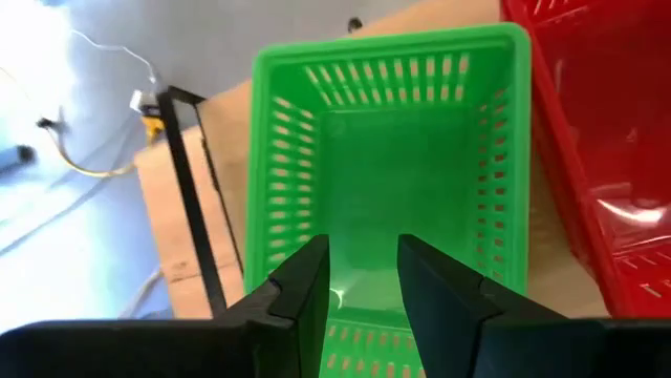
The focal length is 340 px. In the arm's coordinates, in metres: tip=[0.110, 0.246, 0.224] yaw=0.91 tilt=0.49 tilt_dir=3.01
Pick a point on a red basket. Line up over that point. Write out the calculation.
Red basket: at (600, 38)
Where the gripper would land: (397, 235)
Gap right in the picture ≈ 0.106 m
Gap up in the picture ≈ 0.103 m
Picture right, in the arm's axes = (cos(yaw), sin(yaw)) = (cos(0.91), sin(0.91)) = (0.614, 0.790)
Picture up, in the arm's axes = (-sin(yaw), cos(yaw)) = (-0.790, 0.614)
Move = gap right × picture right + gap up × picture up = 0.106 × (0.614, 0.790) + 0.103 × (-0.790, 0.614) = (-0.016, 0.147) m
Goal = tip + move = (0.110, 0.246) + (-0.016, 0.147) = (0.094, 0.393) m
Distance to move = √((-0.016)² + 0.147²) = 0.148 m
Lined up to begin with (within 0.02 m)? 0.148 ≥ 0.02, so no
